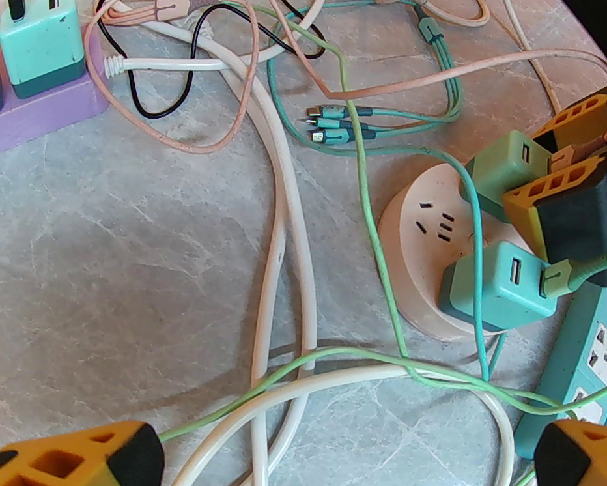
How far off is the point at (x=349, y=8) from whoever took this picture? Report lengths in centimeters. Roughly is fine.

About 30 centimeters

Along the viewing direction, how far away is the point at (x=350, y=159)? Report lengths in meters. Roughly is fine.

About 0.25 meters

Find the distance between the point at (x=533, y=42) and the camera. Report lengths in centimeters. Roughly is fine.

About 37 centimeters

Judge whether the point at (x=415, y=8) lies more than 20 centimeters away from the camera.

Yep

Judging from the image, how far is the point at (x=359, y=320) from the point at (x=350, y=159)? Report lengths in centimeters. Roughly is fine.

About 9 centimeters

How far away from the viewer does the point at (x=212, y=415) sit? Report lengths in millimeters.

About 171 millimeters

